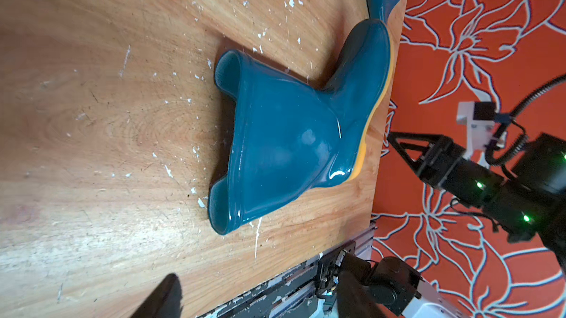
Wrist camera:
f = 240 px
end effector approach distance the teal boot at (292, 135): 17 centimetres
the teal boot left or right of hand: Right
